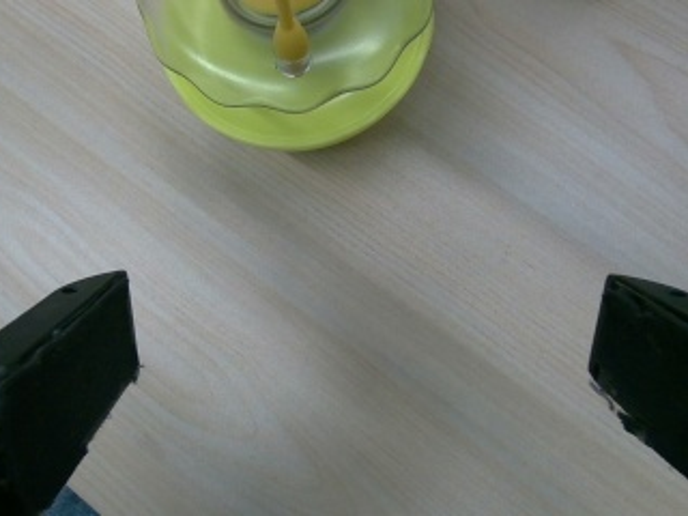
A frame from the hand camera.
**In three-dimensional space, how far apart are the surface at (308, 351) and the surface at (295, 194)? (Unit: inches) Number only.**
2.3

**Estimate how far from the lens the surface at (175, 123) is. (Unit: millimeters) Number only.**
183

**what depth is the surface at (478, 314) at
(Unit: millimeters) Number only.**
171

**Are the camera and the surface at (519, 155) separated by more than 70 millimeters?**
yes

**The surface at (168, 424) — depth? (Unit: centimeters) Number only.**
17.4

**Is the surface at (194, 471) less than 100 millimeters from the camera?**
no

